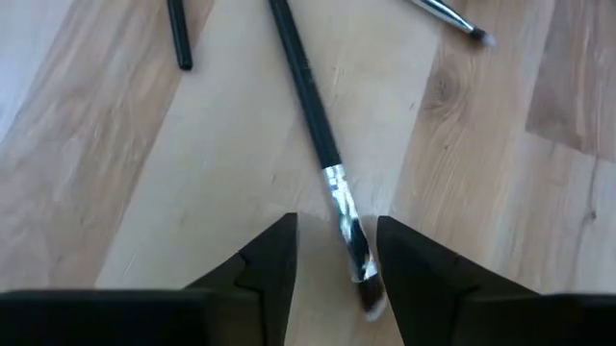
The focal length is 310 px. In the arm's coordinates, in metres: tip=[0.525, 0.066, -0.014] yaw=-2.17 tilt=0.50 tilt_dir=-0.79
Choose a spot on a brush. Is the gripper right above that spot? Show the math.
Brush: at (327, 164)
Spot straight below the gripper: (336, 226)
Error right in the image ≈ -0.004 m
Error up in the image ≈ 0.022 m
Image right, in the arm's axes = (cos(yaw), sin(yaw)) = (cos(-2.17), sin(-2.17)) = (-0.564, -0.826)
Image up, in the arm's axes = (-sin(yaw), cos(yaw)) = (0.826, -0.564)
Move = error right × image right + error up × image up = -0.004 × (-0.564, -0.826) + 0.022 × (0.826, -0.564) = (0.020, -0.009) m
Goal = tip + move = (0.525, 0.066) + (0.020, -0.009) = (0.545, 0.057) m
Distance to move = √(0.020² + (-0.009)²) = 0.022 m
Lined up (within 0.02 m)? 0.022 ≥ 0.02, so no
